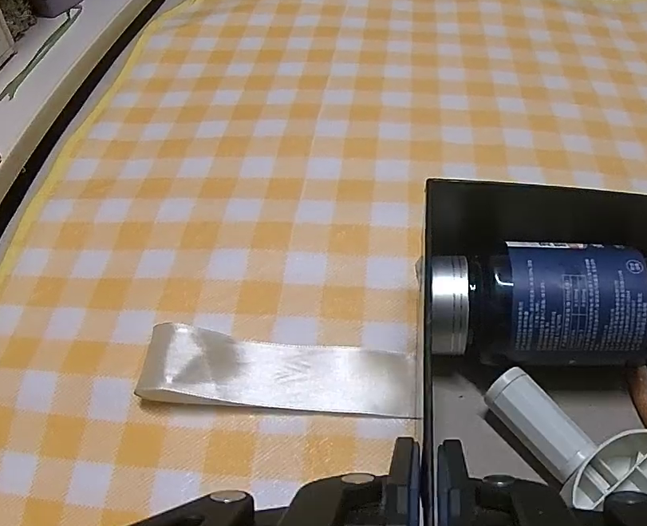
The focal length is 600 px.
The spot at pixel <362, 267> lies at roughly 0.29 m from the camera.
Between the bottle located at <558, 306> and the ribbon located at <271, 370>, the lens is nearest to the bottle.
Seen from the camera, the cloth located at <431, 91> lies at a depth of 0.40 m.
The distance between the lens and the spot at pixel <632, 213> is 0.22 m.
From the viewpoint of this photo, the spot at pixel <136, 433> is 0.23 m away.
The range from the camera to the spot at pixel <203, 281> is 0.29 m.
